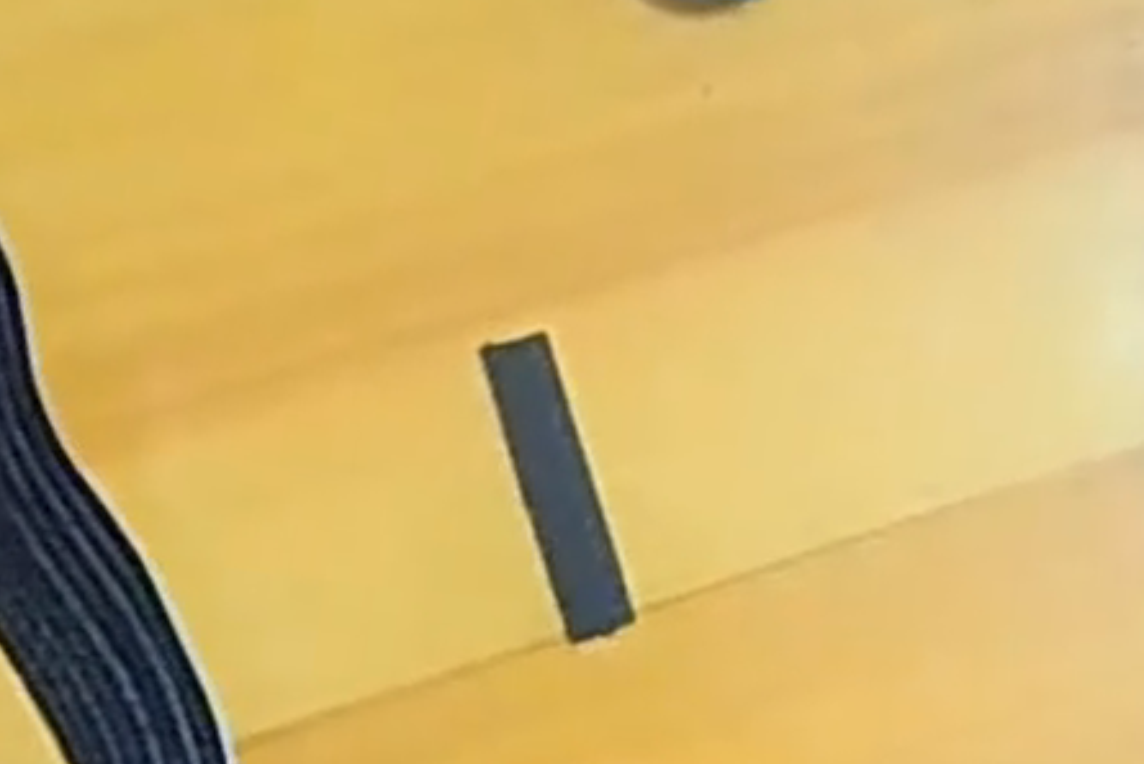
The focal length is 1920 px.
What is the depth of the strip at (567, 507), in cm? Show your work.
Endpoints: (510, 339), (606, 636)
Physical size ≈ 4.8 cm
Apparent size = √((606 - 510)² + (636 - 339)²) = 312 px
Depth = focal length × physical size / apparent size = 1920 × 4.8 / 312 = 29.5 cm
